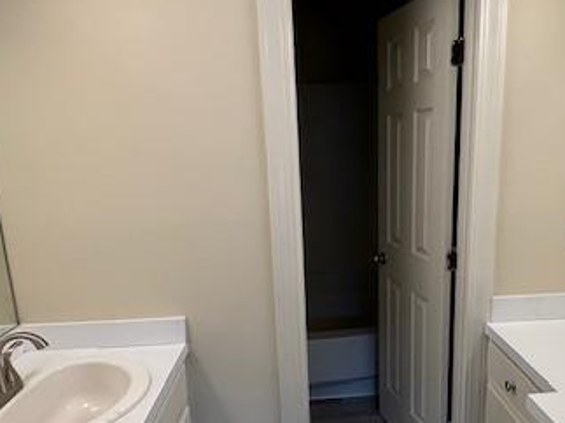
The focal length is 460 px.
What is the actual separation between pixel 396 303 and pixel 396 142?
780 mm

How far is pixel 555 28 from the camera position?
147cm

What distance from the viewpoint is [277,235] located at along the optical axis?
5.12ft

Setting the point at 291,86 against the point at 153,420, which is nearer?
the point at 153,420

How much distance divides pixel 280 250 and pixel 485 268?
0.74 metres

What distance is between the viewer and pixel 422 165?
5.96 ft

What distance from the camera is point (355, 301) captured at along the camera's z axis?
3.37 metres

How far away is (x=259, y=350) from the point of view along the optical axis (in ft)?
5.41

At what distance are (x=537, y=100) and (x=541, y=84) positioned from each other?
52mm

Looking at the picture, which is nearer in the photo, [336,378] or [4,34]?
[4,34]

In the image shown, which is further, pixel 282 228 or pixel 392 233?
pixel 392 233

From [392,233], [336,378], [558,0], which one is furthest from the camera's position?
[336,378]

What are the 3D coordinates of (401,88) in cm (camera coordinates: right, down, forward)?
(54, -54, 200)

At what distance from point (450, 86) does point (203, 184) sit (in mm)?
923

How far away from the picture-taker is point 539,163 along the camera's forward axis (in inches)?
60.3

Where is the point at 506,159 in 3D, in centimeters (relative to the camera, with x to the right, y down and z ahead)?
(79, -18, 153)

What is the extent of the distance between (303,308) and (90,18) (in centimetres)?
114

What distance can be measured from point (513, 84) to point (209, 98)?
40.1 inches

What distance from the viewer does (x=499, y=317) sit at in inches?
62.7

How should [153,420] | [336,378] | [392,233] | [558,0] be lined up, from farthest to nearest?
[336,378] → [392,233] → [558,0] → [153,420]

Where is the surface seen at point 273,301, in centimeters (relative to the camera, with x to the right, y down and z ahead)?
(-2, 32, 161)

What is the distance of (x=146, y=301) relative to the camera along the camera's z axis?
164 cm

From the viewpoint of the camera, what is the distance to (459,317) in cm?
164
